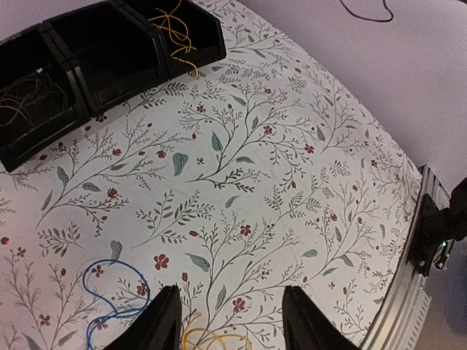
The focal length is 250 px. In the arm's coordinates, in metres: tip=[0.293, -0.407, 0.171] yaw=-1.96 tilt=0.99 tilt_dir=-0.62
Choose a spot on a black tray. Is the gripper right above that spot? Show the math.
Black tray: pixel (49, 100)
Where the gripper would land: (179, 296)
Gap right in the image ≈ -0.213 m
Gap up in the image ≈ 0.220 m
Image right, in the arm's axes = (cos(yaw), sin(yaw)) = (cos(-1.96), sin(-1.96)) = (-0.379, -0.925)
Image up, in the arm's axes = (-sin(yaw), cos(yaw)) = (0.925, -0.379)
Move = gap right × image right + gap up × image up = -0.213 × (-0.379, -0.925) + 0.220 × (0.925, -0.379) = (0.284, 0.114) m
New position = tip + move = (0.293, -0.407) + (0.284, 0.114) = (0.577, -0.293) m
Distance to move = √(0.284² + 0.114²) = 0.306 m
Lined up (within 0.02 m)? 0.306 ≥ 0.02, so no
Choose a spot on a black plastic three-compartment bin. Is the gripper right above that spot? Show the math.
Black plastic three-compartment bin: pixel (71, 67)
Where the gripper would land: (179, 296)
Gap right in the image ≈ -0.159 m
Gap up in the image ≈ 0.209 m
Image right, in the arm's axes = (cos(yaw), sin(yaw)) = (cos(-1.96), sin(-1.96)) = (-0.379, -0.925)
Image up, in the arm's axes = (-sin(yaw), cos(yaw)) = (0.925, -0.379)
Move = gap right × image right + gap up × image up = -0.159 × (-0.379, -0.925) + 0.209 × (0.925, -0.379) = (0.254, 0.068) m
New position = tip + move = (0.293, -0.407) + (0.254, 0.068) = (0.547, -0.339) m
Distance to move = √(0.254² + 0.068²) = 0.263 m
Lined up (within 0.02 m)? 0.263 ≥ 0.02, so no
